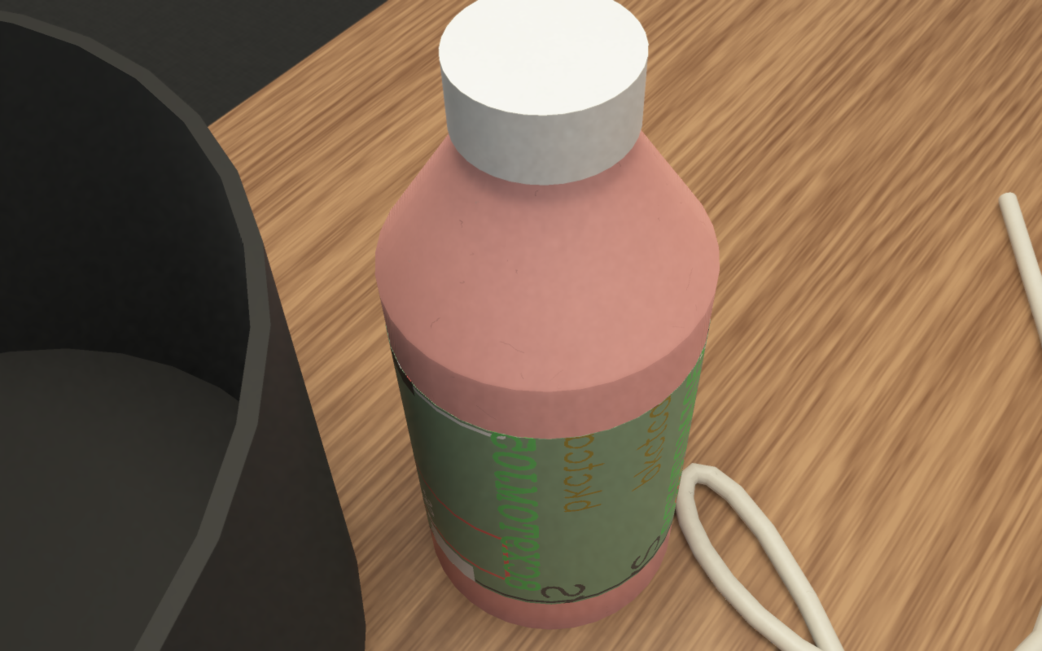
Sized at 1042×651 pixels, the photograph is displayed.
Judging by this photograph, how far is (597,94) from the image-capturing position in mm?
140

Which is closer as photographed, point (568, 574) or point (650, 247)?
point (650, 247)

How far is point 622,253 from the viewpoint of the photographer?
6.19 inches

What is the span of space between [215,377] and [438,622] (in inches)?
3.61

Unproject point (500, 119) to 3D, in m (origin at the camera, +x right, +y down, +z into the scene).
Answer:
(-0.003, -0.028, 0.140)

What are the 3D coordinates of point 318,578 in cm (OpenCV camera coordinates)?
(-3.6, 4.5, 18.2)

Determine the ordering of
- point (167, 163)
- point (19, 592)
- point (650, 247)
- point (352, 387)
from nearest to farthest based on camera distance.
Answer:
point (650, 247) → point (167, 163) → point (19, 592) → point (352, 387)

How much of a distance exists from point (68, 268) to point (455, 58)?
16.0 centimetres

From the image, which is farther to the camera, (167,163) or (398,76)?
(398,76)

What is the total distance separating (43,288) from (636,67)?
0.632ft

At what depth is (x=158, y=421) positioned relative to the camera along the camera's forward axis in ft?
0.90

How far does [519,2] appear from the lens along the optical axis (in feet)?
0.50

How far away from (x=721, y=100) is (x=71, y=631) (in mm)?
257

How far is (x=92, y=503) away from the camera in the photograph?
26.0 cm

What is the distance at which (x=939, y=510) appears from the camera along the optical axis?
0.839 feet

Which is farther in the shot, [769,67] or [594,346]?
[769,67]

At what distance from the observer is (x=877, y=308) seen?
0.971ft

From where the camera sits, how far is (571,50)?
0.478 feet

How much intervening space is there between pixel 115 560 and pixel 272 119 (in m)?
0.17

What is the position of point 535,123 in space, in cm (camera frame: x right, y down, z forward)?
(0.2, -2.7, 13.9)

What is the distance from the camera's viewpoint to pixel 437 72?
36.9 centimetres

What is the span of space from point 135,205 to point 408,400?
8.6 centimetres

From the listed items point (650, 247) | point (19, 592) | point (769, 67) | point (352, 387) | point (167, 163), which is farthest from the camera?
point (769, 67)
